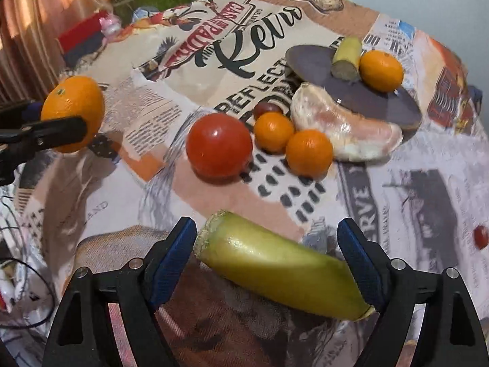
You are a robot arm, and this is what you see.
<question>In standard image coordinates, where y grows downward, which of the orange near column 380, row 70 or the red tomato near column 220, row 144 has the smaller y value?</question>
<answer>the orange</answer>
<question>Would the centre of the photo get closer to the orange near column 380, row 70 if the orange near column 380, row 70 were nudged slightly leftward?</question>
<answer>yes</answer>
<question>If the photo were cut vertically halfway between the orange near column 380, row 70 and the red tomato near column 220, row 144, would the orange near column 380, row 70 be on the left or right piece?</question>
<answer>right</answer>
